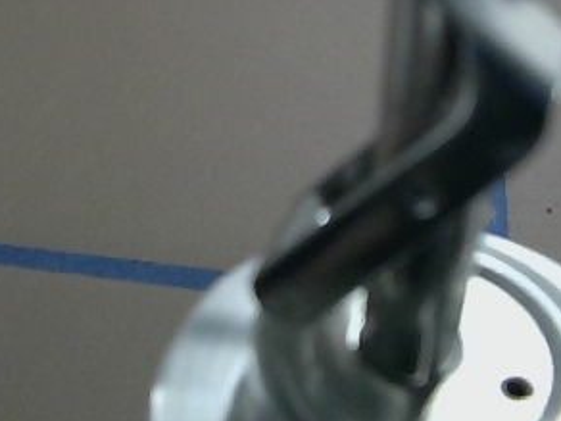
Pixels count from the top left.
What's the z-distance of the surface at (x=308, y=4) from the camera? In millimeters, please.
about 461 millimeters
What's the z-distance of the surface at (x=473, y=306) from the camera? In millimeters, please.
about 184 millimeters
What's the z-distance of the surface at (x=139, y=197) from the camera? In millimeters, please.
about 350 millimeters
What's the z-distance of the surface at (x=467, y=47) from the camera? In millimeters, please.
about 131 millimeters
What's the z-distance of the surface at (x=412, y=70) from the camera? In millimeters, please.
about 141 millimeters
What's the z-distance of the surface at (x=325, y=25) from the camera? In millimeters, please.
about 445 millimeters
